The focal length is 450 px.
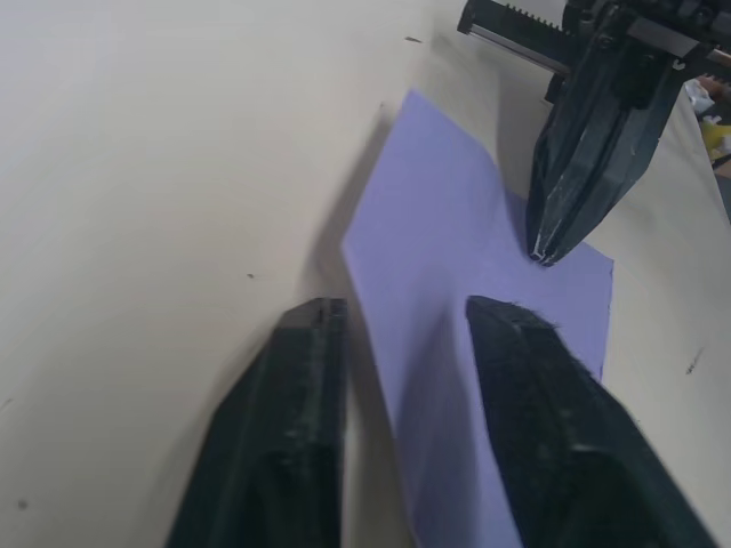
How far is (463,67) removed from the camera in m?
0.185

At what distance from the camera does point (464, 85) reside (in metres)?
0.179

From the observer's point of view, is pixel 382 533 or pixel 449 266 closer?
pixel 382 533

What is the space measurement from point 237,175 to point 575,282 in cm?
10.7

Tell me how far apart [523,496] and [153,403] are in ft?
0.215

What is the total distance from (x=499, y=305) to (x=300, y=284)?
0.146 ft

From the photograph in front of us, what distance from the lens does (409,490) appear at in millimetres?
82

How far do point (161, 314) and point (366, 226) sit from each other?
46 millimetres

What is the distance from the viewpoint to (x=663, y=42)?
13.2cm

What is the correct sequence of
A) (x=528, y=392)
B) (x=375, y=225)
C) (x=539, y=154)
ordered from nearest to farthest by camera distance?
(x=528, y=392) < (x=375, y=225) < (x=539, y=154)

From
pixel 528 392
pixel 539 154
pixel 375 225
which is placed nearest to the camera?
pixel 528 392

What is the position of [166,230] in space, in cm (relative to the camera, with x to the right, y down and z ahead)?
(-4.4, -0.9, 9.9)

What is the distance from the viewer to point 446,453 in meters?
0.089

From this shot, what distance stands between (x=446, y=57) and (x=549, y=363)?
0.502ft

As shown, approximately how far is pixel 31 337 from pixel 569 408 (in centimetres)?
9.1

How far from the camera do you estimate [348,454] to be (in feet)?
0.278

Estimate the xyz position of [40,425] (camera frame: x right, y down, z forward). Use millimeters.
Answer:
(-55, 26, 75)

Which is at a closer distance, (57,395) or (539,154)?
(57,395)

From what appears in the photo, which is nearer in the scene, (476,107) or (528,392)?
(528,392)

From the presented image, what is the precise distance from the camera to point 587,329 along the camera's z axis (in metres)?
0.136

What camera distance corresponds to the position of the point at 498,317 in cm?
8.2

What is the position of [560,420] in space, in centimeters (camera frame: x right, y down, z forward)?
(2.6, 2.0, 6.0)

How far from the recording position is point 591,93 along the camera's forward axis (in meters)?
0.136
